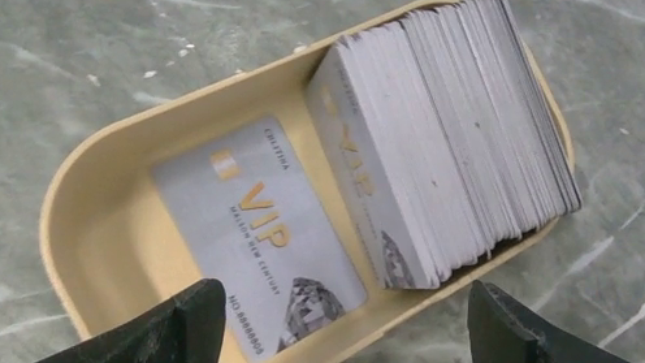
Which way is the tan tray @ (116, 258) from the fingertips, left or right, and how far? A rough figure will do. Left: 9 cm
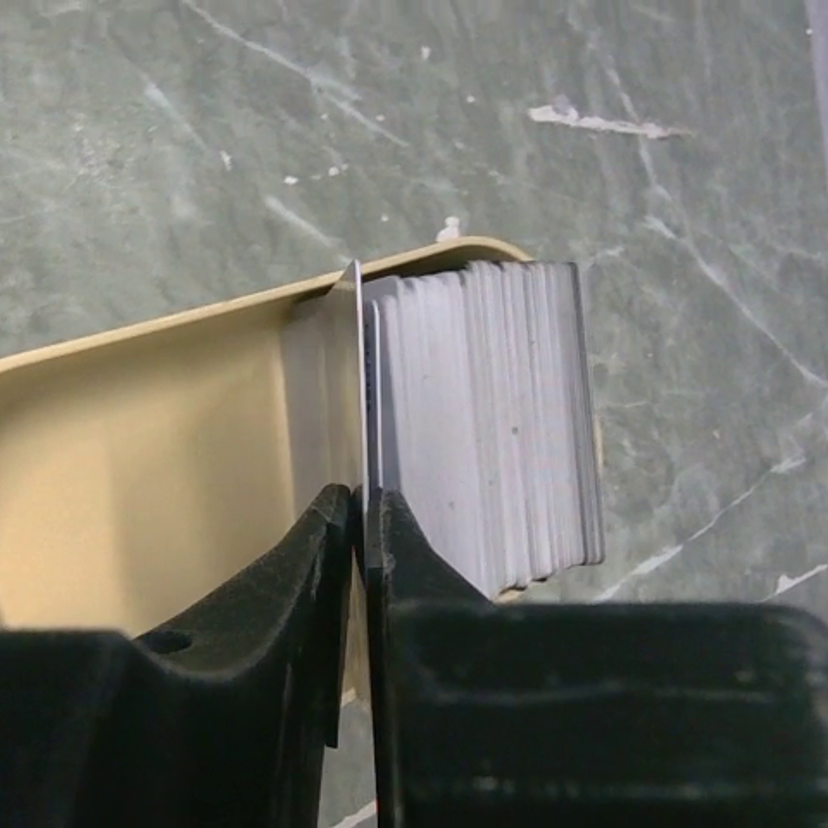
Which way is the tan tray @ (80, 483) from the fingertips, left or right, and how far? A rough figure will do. Left: 7 cm
